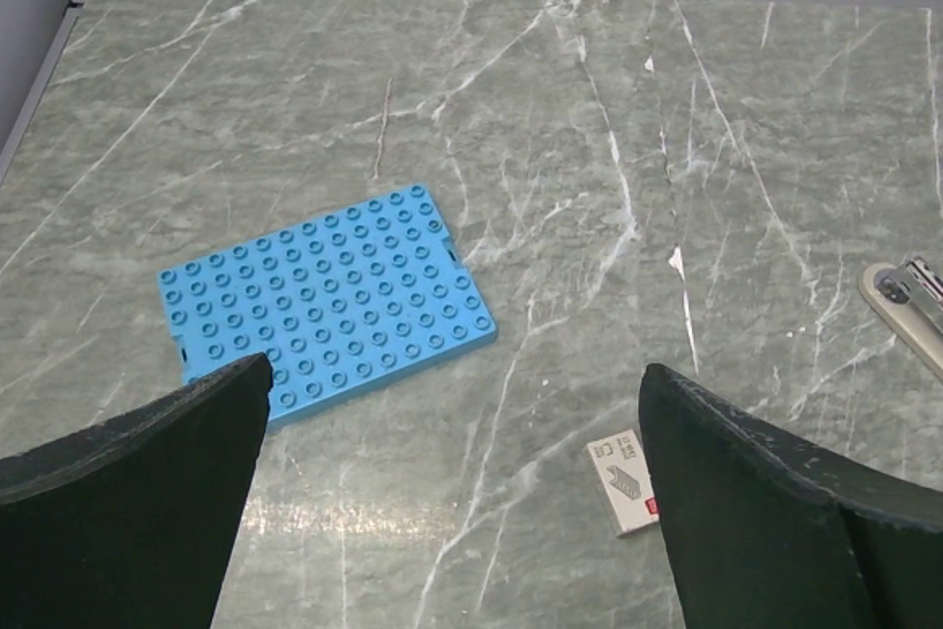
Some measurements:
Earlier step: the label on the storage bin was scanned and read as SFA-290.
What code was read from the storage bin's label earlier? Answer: The storage bin's label was read as SFA-290.
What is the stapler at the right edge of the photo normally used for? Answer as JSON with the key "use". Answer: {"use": "fastening sheets of paper together"}
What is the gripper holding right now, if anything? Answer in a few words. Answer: Nothing, it is empty
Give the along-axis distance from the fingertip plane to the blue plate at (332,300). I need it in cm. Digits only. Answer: 17.8
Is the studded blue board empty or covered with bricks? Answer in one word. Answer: Empty
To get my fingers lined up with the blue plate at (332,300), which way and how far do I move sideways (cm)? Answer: 9.1 left
